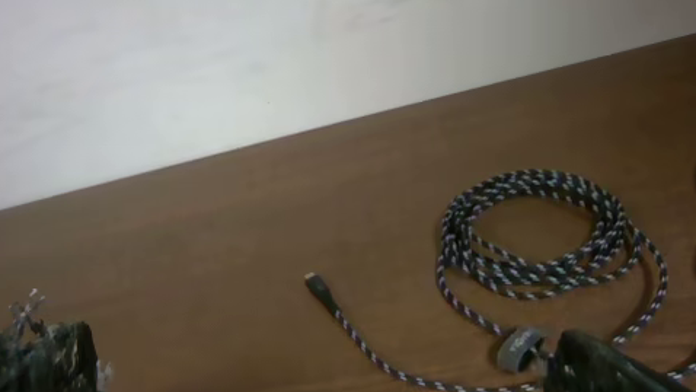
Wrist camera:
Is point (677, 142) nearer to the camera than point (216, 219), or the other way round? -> point (677, 142)
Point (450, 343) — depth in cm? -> 29.9 centimetres
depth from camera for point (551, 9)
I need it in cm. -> 56.8 centimetres
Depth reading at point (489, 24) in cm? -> 57.2 centimetres
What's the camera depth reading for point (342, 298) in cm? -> 35.3 centimetres
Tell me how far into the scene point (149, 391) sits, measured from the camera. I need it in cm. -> 32.1 centimetres
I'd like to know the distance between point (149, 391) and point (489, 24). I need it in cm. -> 52.5 centimetres
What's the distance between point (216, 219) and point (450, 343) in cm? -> 28.4 centimetres
